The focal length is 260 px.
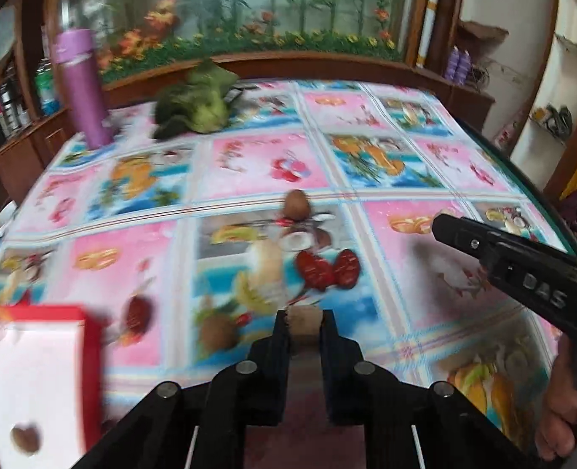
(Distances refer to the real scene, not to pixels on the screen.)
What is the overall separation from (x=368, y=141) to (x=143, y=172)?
0.965ft

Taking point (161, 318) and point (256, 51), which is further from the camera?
point (256, 51)

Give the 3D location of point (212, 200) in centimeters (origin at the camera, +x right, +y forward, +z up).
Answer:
(-7.1, 23.5, 3.2)

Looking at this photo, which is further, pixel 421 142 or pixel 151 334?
pixel 421 142

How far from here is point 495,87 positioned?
38.77 inches

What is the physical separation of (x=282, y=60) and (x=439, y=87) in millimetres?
809

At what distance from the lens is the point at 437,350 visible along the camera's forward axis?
14.1 centimetres

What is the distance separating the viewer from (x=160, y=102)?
0.26m

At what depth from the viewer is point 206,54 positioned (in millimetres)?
923

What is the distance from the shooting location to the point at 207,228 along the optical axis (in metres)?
0.21

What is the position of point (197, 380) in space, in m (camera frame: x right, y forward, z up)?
(-0.055, 0.129, -0.085)

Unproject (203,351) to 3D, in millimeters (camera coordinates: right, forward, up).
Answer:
(-53, 142, -71)

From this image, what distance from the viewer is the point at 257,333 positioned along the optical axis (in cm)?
15.2

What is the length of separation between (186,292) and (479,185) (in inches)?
14.70

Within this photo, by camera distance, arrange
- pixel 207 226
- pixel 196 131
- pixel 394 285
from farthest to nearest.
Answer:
pixel 196 131, pixel 207 226, pixel 394 285

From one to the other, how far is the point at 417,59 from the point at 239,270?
1.59m

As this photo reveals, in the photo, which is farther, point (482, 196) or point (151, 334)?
point (482, 196)

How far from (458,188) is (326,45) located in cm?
110.8

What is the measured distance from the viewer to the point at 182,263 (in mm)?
186

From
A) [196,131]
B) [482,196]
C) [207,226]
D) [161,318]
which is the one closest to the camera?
[161,318]

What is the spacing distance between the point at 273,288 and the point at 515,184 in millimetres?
432

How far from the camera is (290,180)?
25.7 cm

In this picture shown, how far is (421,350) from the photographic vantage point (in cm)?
14.2
